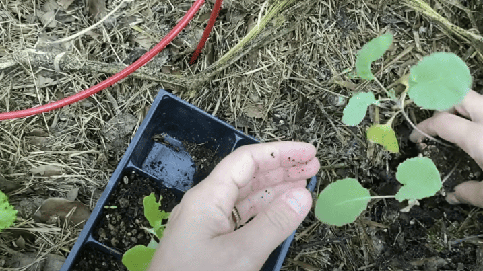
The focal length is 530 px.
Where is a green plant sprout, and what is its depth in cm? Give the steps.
Location: (422, 91)
Endpoints: (339, 225), (436, 53)
Span in the image = √((436 − 339)² + (225 − 53)²) = 197 px
Actual span ≈ 15.5 cm
Depth = focal length × actual span / span in the image = 530 × 15.5 / 197 = 41.7 cm
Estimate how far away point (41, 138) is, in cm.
48.3
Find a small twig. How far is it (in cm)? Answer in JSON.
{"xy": [92, 25], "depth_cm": 49.7}
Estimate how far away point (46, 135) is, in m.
0.484
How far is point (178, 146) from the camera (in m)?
0.486
